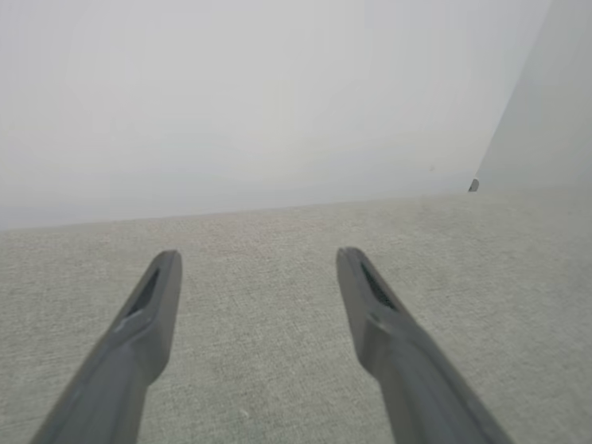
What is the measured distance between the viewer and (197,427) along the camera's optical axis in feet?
0.543

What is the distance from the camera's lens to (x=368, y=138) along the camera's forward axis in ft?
1.931

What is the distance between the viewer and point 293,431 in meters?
0.170

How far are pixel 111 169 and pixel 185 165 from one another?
0.087 metres

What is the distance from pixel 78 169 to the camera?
0.413 meters

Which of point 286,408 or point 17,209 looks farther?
point 17,209

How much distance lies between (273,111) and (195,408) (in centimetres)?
39.2

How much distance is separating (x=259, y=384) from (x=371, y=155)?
0.479m

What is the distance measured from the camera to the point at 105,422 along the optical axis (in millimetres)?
62

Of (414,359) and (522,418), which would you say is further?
(522,418)

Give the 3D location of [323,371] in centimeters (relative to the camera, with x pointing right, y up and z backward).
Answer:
(1.2, -7.3, -19.5)

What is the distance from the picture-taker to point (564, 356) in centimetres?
21.9

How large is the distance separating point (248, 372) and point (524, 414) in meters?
0.130

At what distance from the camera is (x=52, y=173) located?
401 mm

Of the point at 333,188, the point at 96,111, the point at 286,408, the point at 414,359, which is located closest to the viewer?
the point at 414,359

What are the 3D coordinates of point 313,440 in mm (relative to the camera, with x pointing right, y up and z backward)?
(6, -93, -169)

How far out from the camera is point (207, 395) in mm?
177

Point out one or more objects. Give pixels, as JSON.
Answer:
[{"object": "pale wall", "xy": [151, 70]}]
